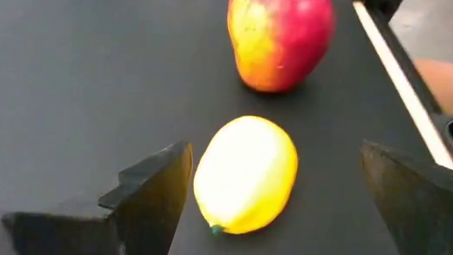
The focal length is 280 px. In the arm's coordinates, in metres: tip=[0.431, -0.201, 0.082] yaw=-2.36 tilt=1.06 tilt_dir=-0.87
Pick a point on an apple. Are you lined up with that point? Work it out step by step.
Apple: pixel (280, 5)
Spot straight below the gripper: (260, 195)
Offset right in the picture ≈ 0.006 m
Offset up in the picture ≈ 0.101 m
Picture right, in the arm's axes = (cos(yaw), sin(yaw)) = (cos(-2.36), sin(-2.36)) = (-0.710, -0.704)
Picture up, in the arm's axes = (-sin(yaw), cos(yaw)) = (0.704, -0.710)
Move = offset right × picture right + offset up × picture up = 0.006 × (-0.710, -0.704) + 0.101 × (0.704, -0.710) = (0.067, -0.076) m
Goal = tip + move = (0.431, -0.201) + (0.067, -0.076) = (0.498, -0.277) m
Distance to move = √(0.067² + (-0.076)²) = 0.101 m
Lined up (within 0.02 m)? 0.101 ≥ 0.02, so no
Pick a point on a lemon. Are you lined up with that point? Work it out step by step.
Lemon: pixel (245, 173)
Spot straight below the gripper: (260, 195)
Offset right in the picture ≈ -0.008 m
Offset up in the picture ≈ 0.009 m
Picture right, in the arm's axes = (cos(yaw), sin(yaw)) = (cos(-2.36), sin(-2.36)) = (-0.710, -0.704)
Picture up, in the arm's axes = (-sin(yaw), cos(yaw)) = (0.704, -0.710)
Move = offset right × picture right + offset up × picture up = -0.008 × (-0.710, -0.704) + 0.009 × (0.704, -0.710) = (0.012, -0.001) m
Goal = tip + move = (0.431, -0.201) + (0.012, -0.001) = (0.443, -0.202) m
Distance to move = √(0.012² + (-0.001)²) = 0.012 m
Lined up (within 0.02 m)? 0.012 < 0.02, so yes
